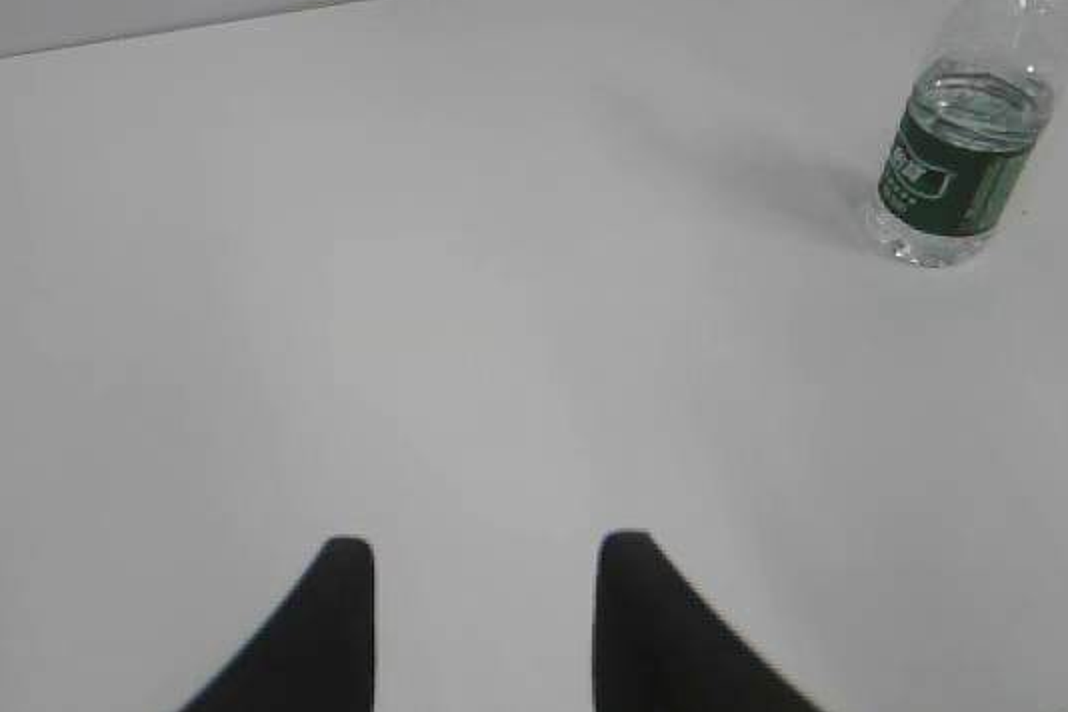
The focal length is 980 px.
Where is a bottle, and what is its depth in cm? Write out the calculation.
Location: (971, 109)
Edges: (932, 54), (1052, 114)
Size in pixels = sqrt((1052 - 932)^2 + (114 - 54)^2) = 134 px
Physical size: about 5.7 cm
Distance = focal length * physical size / size in pixels = 980 * 5.7 / 134 = 41.7 cm
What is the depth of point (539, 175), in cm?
56.7
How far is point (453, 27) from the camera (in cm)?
67.8
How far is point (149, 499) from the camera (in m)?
0.43
